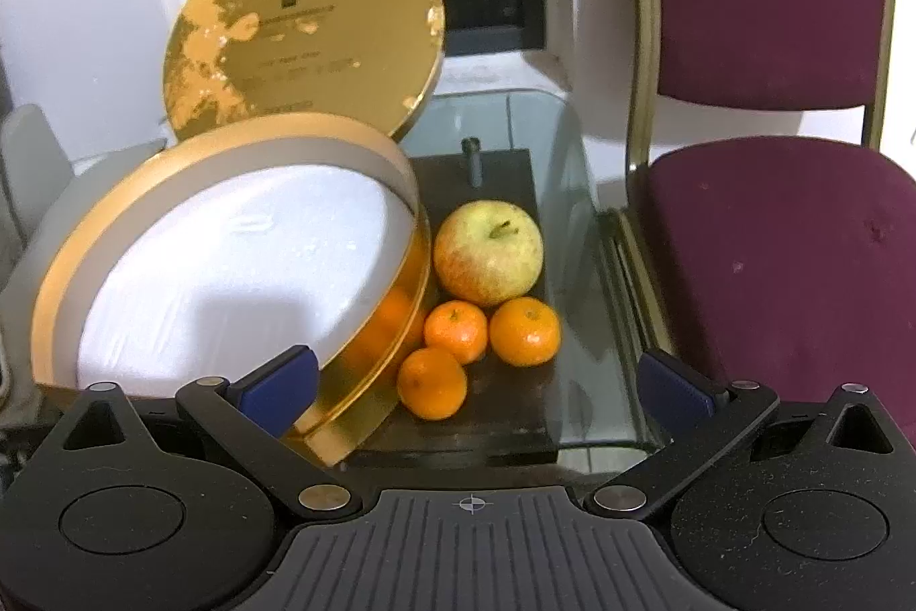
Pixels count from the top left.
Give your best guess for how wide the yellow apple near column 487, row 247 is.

76 millimetres

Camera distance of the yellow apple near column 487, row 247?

341 millimetres

